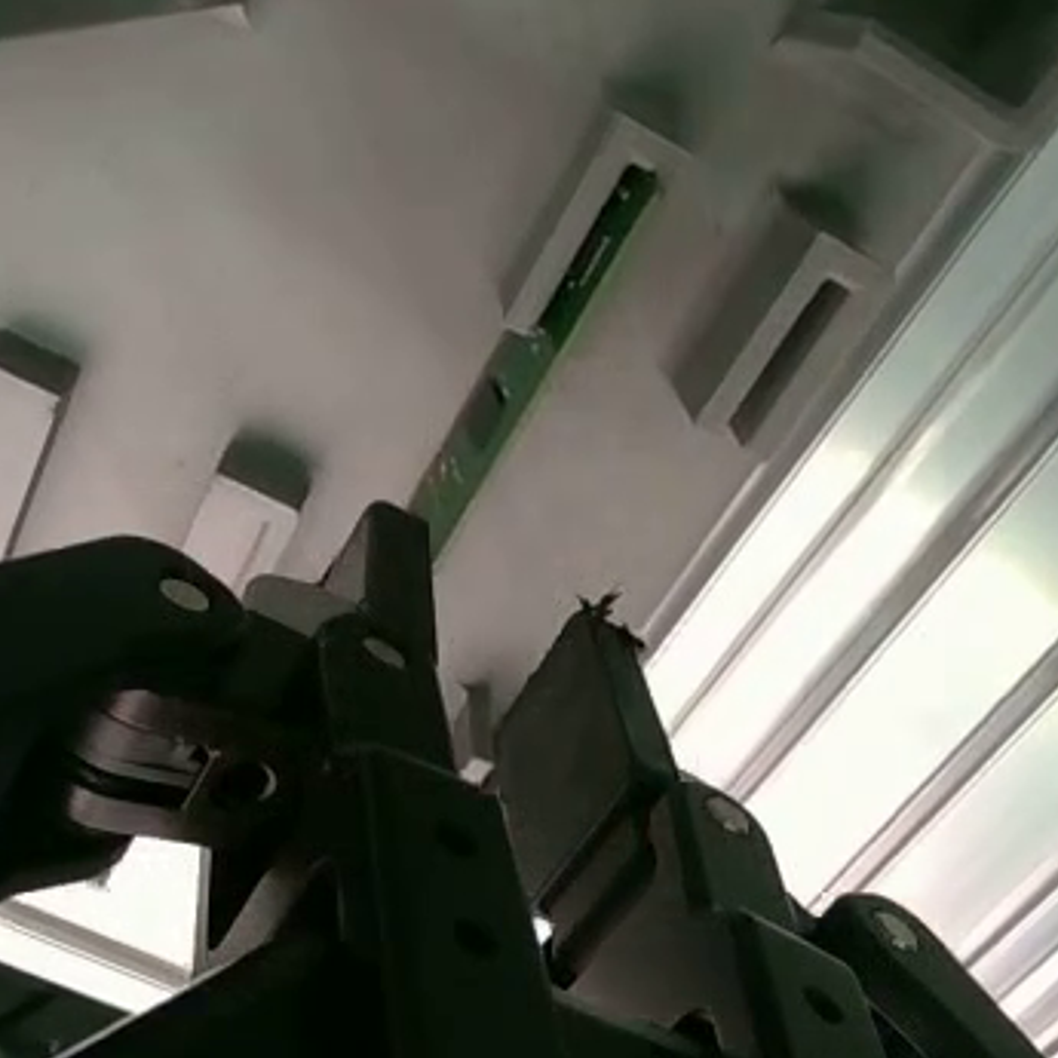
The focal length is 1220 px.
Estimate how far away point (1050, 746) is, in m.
0.265
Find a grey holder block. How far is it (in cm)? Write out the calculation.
Pixel: (789, 314)
Endpoints: (720, 430), (833, 237)
Size in the image = √((833 − 720)² + (430 − 237)²) = 224 px
Actual size ≈ 3.3 cm
Distance = focal length × actual size / size in the image = 1220 × 3.3 / 224 = 18.0 cm
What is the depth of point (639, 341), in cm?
21.6
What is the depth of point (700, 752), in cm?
27.0
